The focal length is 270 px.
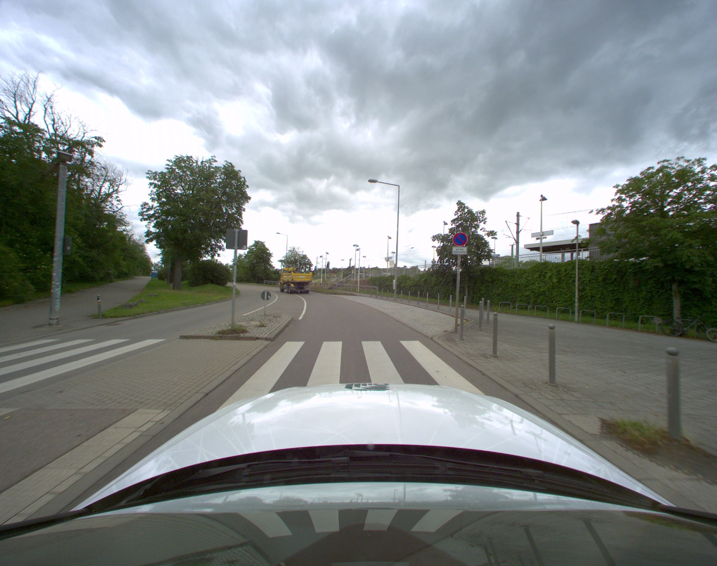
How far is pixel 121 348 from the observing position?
6.36 meters

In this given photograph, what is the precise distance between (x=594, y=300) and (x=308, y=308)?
738 inches

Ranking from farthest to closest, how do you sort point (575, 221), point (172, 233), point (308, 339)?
point (172, 233)
point (575, 221)
point (308, 339)

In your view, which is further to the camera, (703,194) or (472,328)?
(703,194)

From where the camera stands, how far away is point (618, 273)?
16996 millimetres

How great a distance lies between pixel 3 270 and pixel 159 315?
312 inches

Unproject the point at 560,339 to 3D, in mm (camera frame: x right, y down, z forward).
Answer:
(5944, 1725, 8107)

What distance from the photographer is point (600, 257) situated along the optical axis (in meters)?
18.5

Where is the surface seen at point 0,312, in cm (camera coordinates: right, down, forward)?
(-1514, 129, 1119)

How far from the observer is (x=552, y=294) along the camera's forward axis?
2006 cm

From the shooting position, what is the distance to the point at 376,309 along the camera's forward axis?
15.3m

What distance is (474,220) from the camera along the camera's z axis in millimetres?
22379

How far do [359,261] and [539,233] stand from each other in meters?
21.2

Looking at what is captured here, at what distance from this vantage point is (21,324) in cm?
888

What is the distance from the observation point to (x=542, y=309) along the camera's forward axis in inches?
807

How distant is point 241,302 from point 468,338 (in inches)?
715

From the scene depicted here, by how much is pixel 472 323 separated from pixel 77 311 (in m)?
16.9

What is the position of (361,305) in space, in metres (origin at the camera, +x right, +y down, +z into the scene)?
(-0.14, 1.59, 17.84)

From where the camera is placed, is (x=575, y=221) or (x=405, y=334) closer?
(x=405, y=334)

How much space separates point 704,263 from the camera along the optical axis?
1285 cm

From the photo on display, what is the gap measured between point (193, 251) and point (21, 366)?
2616 centimetres

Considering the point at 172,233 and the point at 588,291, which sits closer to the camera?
the point at 588,291

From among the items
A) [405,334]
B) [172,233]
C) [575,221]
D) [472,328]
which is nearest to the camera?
[405,334]
